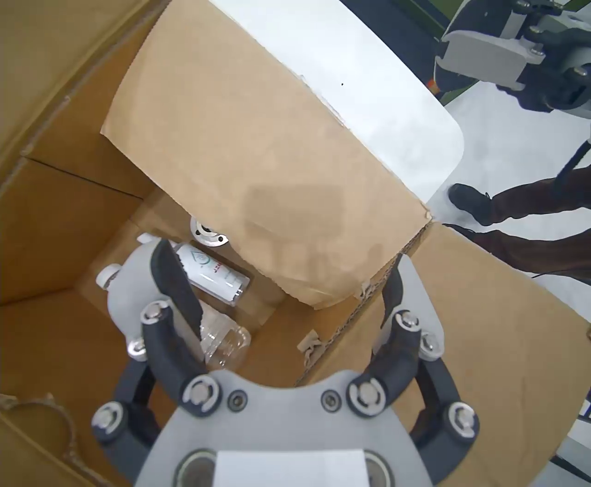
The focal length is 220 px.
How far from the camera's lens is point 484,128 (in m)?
1.035

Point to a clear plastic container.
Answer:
(226,341)

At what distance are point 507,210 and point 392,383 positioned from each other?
3.917 ft

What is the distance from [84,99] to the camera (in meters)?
0.137

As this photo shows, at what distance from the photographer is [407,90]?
0.320 meters

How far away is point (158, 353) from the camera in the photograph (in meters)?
0.066

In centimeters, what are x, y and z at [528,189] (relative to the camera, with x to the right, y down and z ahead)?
(88.9, -20.8, 74.8)

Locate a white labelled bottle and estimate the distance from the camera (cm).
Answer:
(214,277), 26.2 cm

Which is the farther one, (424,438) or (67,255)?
(67,255)

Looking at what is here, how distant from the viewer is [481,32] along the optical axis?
0.125 m

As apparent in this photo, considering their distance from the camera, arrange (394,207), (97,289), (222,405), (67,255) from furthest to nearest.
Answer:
(97,289) → (67,255) → (394,207) → (222,405)

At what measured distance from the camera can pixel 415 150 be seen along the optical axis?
0.324m

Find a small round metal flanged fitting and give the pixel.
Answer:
(207, 232)

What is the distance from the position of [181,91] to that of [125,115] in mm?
50

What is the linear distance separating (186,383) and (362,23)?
47.2cm

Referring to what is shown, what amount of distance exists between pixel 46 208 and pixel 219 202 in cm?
14.6

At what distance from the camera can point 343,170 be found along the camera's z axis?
0.498ft

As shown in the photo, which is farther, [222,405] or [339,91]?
[339,91]

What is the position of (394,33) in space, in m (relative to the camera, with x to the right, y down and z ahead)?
(0.414, -0.821, 0.794)

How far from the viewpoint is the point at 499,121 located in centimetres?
104.7
